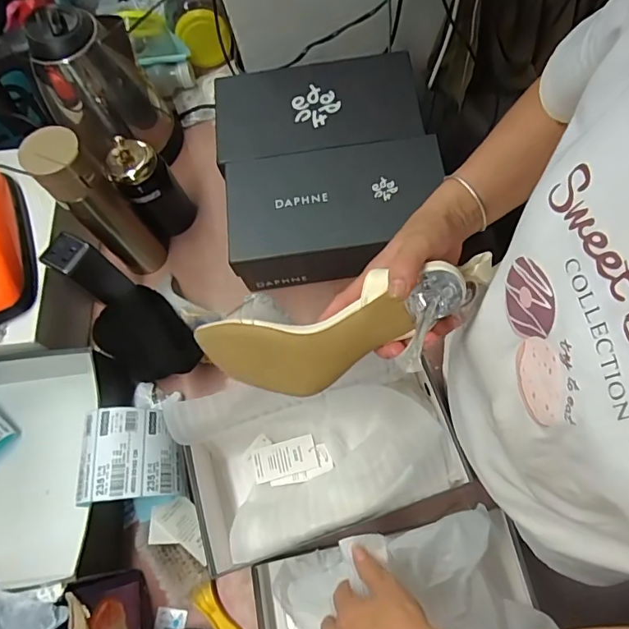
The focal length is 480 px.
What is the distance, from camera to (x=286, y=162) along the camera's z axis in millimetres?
672

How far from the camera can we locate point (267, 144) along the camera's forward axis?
687 mm

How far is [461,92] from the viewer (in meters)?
0.796

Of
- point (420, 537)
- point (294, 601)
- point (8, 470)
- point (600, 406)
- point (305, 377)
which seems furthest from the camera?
point (8, 470)

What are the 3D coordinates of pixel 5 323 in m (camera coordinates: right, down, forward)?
(-0.364, 0.012, 0.600)

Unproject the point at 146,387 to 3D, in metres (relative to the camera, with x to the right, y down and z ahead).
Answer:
(-0.223, 0.100, 0.661)

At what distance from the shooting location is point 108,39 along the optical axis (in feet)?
2.169

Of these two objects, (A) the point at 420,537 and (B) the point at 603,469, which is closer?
(B) the point at 603,469

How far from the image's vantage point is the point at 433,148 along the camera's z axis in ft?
2.092

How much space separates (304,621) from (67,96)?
2.448ft

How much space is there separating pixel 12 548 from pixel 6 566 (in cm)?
2.0

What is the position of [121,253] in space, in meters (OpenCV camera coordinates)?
(-0.271, -0.086, 0.703)

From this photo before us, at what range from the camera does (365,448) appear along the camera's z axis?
0.552 m

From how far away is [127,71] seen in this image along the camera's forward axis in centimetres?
72.3

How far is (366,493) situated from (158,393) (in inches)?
12.67

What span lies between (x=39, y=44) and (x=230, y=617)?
72.8 centimetres

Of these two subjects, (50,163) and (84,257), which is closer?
(50,163)

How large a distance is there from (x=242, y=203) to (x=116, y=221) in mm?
164

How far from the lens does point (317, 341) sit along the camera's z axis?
1.201 ft

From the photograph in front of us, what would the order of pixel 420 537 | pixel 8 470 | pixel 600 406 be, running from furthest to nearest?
pixel 8 470
pixel 420 537
pixel 600 406

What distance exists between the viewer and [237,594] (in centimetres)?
56.6

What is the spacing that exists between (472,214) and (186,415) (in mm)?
351
